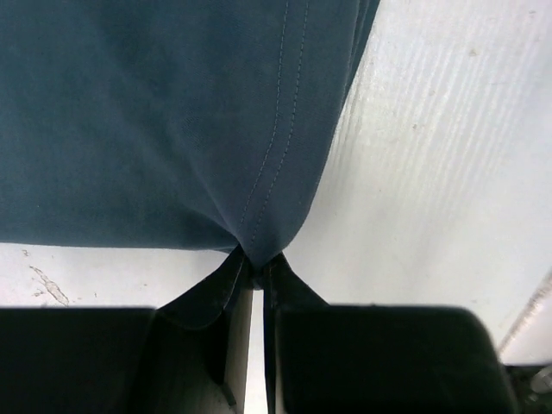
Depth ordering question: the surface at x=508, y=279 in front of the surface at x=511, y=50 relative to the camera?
nope
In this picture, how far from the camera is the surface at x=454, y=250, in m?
roughly 0.189 metres
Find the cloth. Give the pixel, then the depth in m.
x=172, y=112, 0.126 metres
